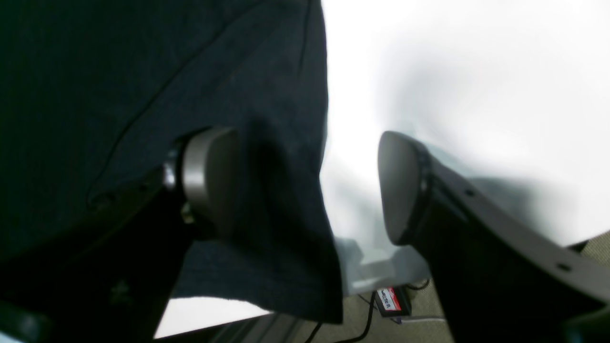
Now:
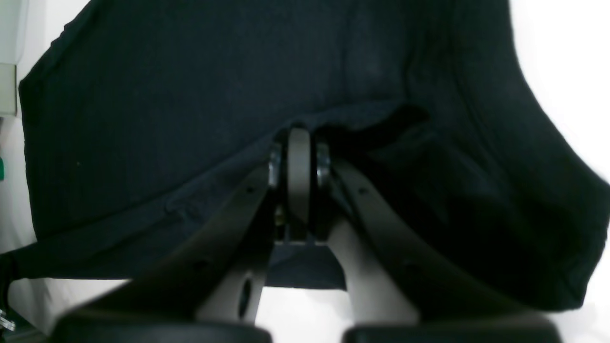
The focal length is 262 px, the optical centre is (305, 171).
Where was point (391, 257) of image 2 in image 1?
on the gripper
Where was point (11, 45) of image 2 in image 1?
out of view
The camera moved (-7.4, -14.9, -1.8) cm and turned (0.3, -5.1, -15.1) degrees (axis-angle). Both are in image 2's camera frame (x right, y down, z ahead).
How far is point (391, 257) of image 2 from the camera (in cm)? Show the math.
In image 1: it moves with the camera, so can't triangulate
Depth ≈ 5.9 cm
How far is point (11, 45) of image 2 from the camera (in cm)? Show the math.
In image 1: out of view, so can't triangulate
Depth ≈ 49.1 cm
